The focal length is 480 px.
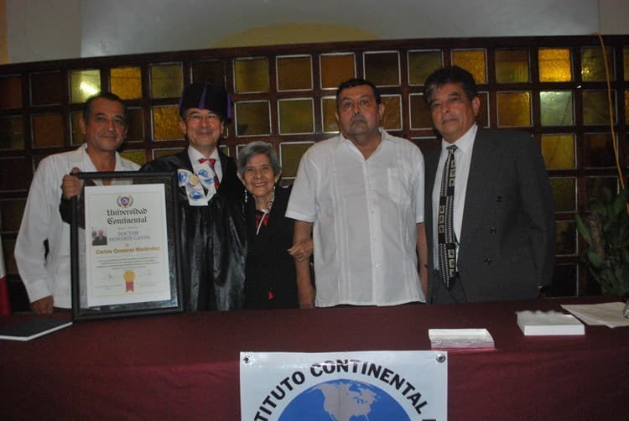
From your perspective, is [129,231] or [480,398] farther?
[129,231]

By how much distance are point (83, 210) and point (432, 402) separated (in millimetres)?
1264

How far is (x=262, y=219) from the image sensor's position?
2387 millimetres

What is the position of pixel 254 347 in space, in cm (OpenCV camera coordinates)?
(-17, 38, 133)

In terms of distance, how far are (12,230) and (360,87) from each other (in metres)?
3.28

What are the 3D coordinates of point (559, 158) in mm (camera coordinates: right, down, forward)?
(1941, -415, 3766)

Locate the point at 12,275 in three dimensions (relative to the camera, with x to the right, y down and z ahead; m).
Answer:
(-2.49, 0.54, 3.93)

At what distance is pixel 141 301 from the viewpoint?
1.63 metres

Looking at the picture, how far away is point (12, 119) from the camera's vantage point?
12.9 feet

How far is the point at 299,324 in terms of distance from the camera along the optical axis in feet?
5.08

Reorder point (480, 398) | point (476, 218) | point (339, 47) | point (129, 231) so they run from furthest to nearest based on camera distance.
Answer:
point (339, 47), point (476, 218), point (129, 231), point (480, 398)

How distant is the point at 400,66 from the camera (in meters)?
3.71

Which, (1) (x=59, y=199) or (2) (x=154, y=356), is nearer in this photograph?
(2) (x=154, y=356)

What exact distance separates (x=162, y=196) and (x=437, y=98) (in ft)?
4.45

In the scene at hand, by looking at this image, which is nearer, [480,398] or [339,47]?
[480,398]

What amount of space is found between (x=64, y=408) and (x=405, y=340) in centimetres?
96

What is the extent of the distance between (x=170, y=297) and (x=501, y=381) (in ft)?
3.56

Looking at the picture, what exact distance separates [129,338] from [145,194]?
504 mm

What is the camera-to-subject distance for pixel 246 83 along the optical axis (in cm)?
376

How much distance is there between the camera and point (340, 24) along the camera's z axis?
4258 millimetres

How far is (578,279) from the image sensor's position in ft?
12.5

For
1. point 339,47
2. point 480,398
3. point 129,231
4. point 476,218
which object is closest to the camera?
point 480,398

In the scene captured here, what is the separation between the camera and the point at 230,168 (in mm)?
2479
